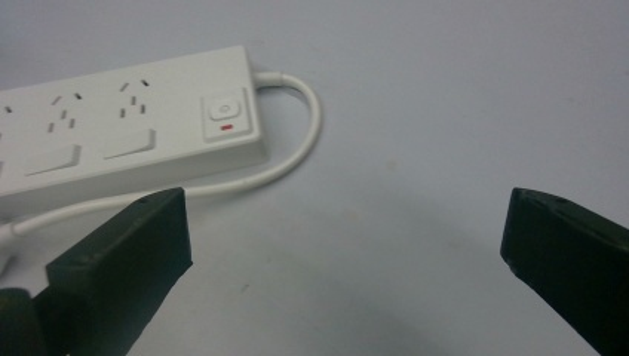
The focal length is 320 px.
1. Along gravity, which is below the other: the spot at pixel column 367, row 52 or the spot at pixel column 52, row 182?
the spot at pixel column 367, row 52
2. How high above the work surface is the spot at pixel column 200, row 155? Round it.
2cm
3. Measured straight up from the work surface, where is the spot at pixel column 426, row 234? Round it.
0cm
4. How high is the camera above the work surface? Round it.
18cm
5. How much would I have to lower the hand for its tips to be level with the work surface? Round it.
7cm
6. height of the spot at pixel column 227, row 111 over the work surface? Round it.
3cm
